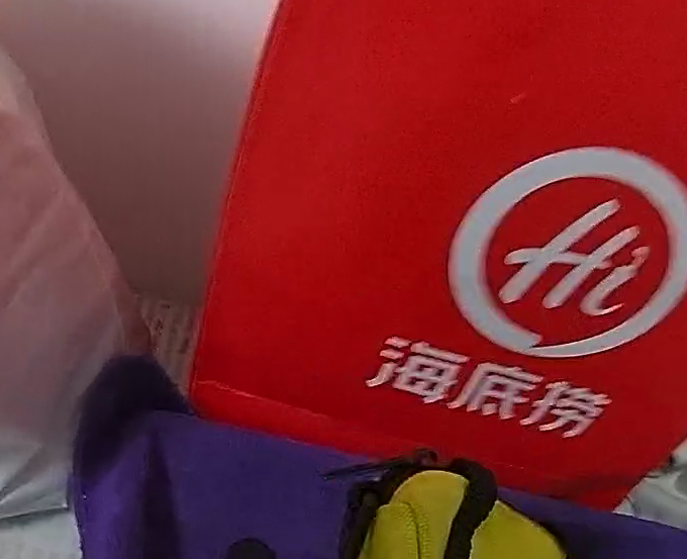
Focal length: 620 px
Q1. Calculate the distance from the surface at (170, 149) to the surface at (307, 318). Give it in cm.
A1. 13.5 centimeters

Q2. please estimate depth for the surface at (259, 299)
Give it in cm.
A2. 21.5 centimeters

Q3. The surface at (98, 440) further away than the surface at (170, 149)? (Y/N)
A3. N

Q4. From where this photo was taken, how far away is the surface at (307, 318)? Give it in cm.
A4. 21.8 centimeters

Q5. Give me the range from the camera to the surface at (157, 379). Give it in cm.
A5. 24.0 centimeters

